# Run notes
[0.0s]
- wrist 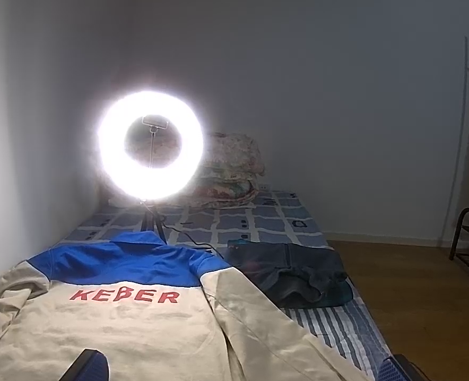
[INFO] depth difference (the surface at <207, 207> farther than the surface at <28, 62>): 54.1 centimetres
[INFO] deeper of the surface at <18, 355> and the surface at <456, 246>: The surface at <456, 246>
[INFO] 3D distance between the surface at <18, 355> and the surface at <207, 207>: 105.9 centimetres
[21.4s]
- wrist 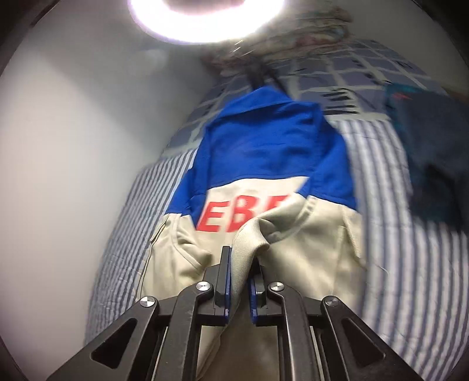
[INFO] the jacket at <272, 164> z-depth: 26.3 centimetres
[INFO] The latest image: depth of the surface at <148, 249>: 31.2 centimetres
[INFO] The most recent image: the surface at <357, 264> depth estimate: 14.6 centimetres
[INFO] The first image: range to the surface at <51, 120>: 112.8 centimetres
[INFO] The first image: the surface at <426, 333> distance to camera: 115.6 centimetres
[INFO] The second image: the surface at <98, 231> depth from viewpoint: 41.0 centimetres
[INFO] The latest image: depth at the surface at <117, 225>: 42.3 centimetres
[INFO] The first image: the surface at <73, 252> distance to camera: 82.7 centimetres
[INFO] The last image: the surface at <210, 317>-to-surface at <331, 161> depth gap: 15.2 centimetres
